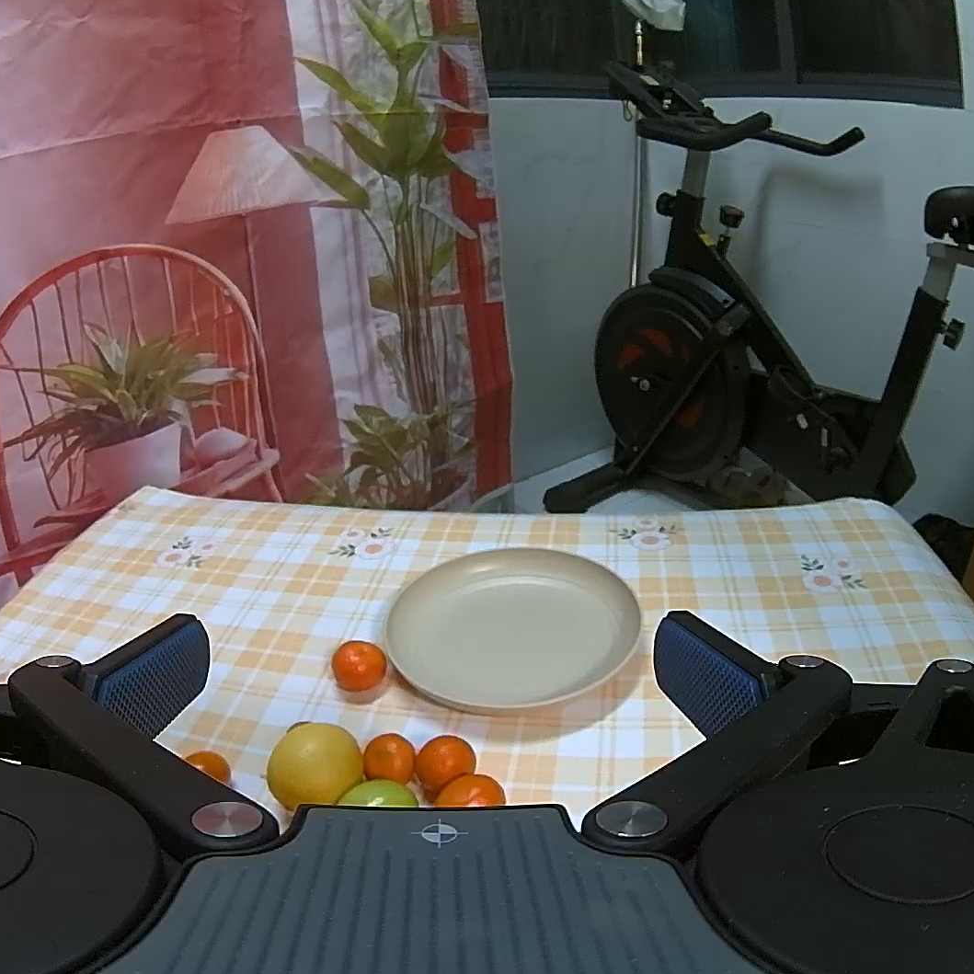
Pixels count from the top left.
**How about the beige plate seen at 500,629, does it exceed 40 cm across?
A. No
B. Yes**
A

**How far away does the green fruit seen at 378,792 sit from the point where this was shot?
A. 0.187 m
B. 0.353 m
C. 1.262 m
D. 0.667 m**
B

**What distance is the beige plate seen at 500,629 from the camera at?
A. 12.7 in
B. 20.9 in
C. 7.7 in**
B

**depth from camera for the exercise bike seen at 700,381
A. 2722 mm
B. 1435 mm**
B

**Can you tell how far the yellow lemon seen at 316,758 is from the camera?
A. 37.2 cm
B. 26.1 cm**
A

